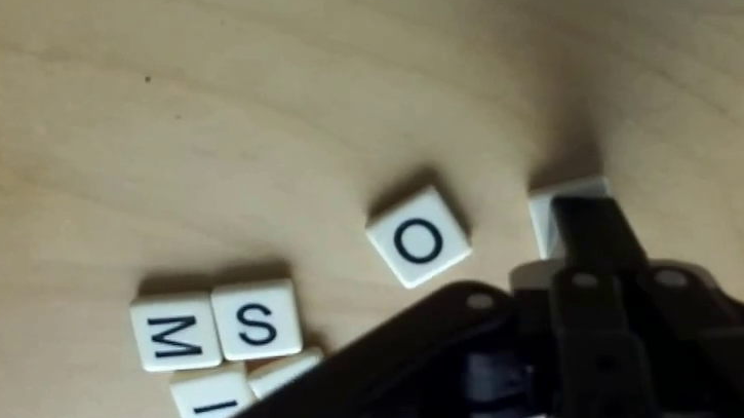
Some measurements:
The physical width of the tile at <419, 239> comes out to 0.7 in.
The estimated depth of the tile at <419, 239> from the camera is 6.8 in.
